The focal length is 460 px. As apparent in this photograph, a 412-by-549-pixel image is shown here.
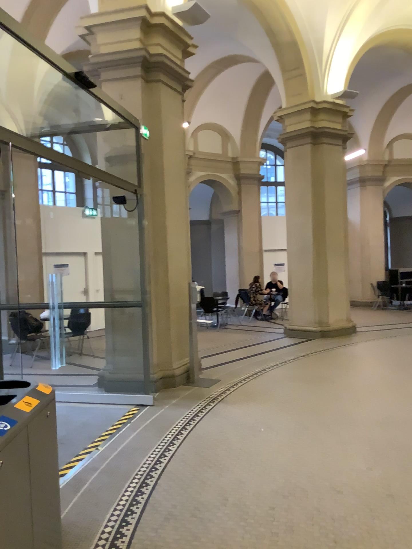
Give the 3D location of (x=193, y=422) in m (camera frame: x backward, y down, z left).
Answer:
(-4.47, 1.47, 0.13)

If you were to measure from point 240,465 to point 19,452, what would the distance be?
216 centimetres

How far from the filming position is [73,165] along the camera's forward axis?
3893 millimetres

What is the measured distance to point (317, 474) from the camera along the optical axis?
332 cm

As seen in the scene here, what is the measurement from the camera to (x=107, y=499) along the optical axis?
10.0 feet

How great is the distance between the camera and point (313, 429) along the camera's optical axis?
420cm

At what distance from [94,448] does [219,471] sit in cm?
118

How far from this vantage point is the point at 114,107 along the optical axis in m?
4.65

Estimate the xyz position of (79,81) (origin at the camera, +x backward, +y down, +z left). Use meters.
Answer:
(-3.95, -1.66, 1.11)

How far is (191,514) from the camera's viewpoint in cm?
284

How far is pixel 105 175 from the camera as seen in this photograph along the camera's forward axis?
450 cm

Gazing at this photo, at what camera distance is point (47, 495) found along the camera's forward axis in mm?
1935

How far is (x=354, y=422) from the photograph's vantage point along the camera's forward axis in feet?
14.3

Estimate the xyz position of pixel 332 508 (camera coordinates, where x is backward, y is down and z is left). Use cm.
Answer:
(-287, 148, -79)
